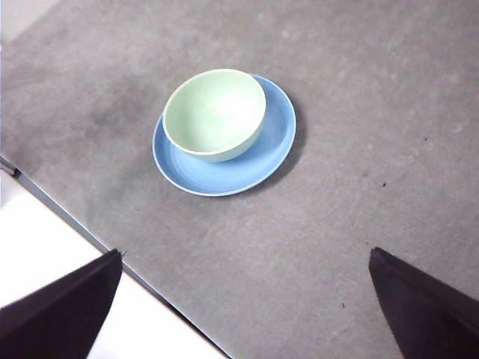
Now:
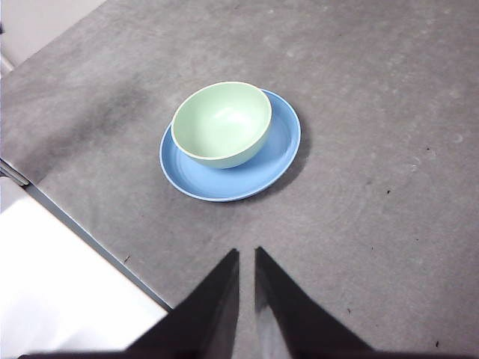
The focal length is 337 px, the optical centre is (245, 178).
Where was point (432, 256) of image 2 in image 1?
[426, 251]
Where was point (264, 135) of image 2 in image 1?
[258, 129]
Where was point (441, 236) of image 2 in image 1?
[436, 231]
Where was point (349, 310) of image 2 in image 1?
[343, 305]
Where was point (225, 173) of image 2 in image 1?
[220, 166]
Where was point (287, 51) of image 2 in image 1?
[282, 32]
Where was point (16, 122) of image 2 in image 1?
[4, 110]
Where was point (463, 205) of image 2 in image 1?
[459, 198]
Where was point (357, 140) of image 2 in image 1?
[354, 129]
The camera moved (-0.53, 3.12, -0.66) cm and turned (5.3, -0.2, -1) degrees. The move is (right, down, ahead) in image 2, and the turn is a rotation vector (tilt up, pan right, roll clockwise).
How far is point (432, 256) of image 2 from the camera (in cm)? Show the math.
Match in image 1: (426, 251)
Lens distortion: small
Corrected for the turn = (426, 251) rotated by (-5.3, 0.2, 1) degrees = (431, 288)
Shift in y = 288 - 256 = 32 px
Pixels from centre = 288 - 178 = 110 px
Depth = (focal length * move down - pixels from centre * move ahead) / shift = (337 * 3.12 - 110 * (-0.66)) / 32 = (1051.44 - (-72.6)) / 32 = 1124.04 / 32 = 35.1 cm
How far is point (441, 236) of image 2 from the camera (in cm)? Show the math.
Match in image 1: (436, 231)
Lens distortion: small
Corrected for the turn = (436, 231) rotated by (-5.3, 0.2, 1) degrees = (440, 267)
Shift in y = 267 - 236 = 31 px
Pixels from centre = 267 - 178 = 89 px
Depth = (focal length * move down - pixels from centre * move ahead) / shift = (337 * 3.12 - 89 * (-0.66)) / 31 = (1051.44 - (-58.74)) / 31 = 1110.18 / 31 = 35.8 cm
